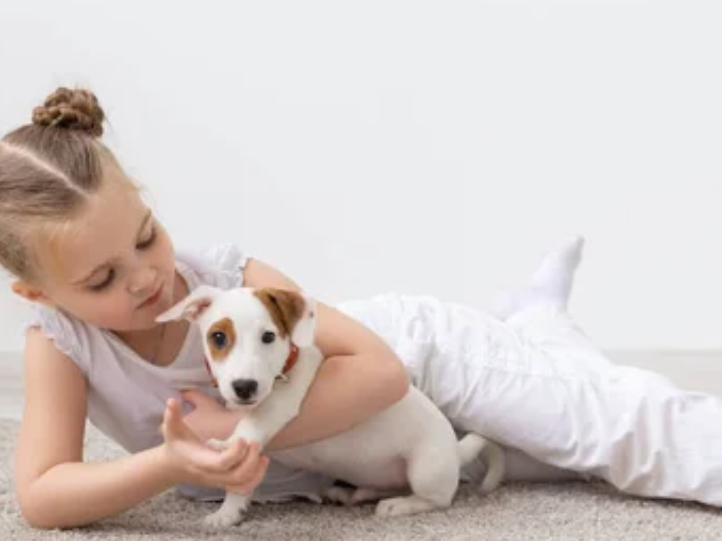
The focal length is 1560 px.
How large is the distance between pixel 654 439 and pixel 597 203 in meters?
0.88

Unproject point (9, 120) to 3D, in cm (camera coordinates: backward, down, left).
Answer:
(-238, -23, 53)

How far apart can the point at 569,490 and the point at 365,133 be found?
89 cm

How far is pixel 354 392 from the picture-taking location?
1.45 m

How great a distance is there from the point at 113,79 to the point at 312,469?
976 mm

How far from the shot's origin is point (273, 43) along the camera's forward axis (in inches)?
92.1

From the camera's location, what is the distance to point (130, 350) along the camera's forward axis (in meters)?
1.50

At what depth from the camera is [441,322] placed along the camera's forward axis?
1656 millimetres

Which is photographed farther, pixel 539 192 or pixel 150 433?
pixel 539 192

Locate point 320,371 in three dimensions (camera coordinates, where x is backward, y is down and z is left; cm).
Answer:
(-146, 9, 4)

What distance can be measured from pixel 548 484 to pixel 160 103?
99 centimetres

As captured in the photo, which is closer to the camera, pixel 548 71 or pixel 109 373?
pixel 109 373

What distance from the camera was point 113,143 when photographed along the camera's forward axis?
7.71 ft

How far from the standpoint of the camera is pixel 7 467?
178 cm

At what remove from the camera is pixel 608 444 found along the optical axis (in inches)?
59.8

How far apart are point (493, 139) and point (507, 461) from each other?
804mm

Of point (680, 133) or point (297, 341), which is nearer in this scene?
point (297, 341)

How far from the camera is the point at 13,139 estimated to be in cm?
141

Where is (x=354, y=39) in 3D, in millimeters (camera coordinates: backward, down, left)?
(-2335, -344, 9)

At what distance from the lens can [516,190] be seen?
2.35m

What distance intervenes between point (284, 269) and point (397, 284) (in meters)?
0.17
